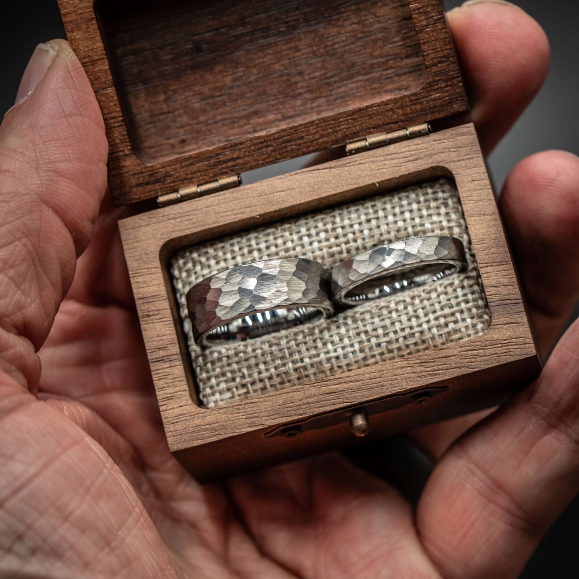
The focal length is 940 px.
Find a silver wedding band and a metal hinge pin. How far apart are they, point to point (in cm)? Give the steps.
Silver wedding band: pixel (258, 300), depth ≈ 13.8 cm
Metal hinge pin: pixel (388, 138), depth ≈ 14.8 cm
Gap in the image plane ≈ 3.2 cm
Depth gap = 14.8 − 13.8 = 1.0 cm
Total distance = √(gap in the image plane² + depth gap²) = √(3.2² + 1.0²) = 3.4 cm
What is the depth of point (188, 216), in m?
0.148
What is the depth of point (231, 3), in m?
0.154
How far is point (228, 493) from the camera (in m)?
0.166
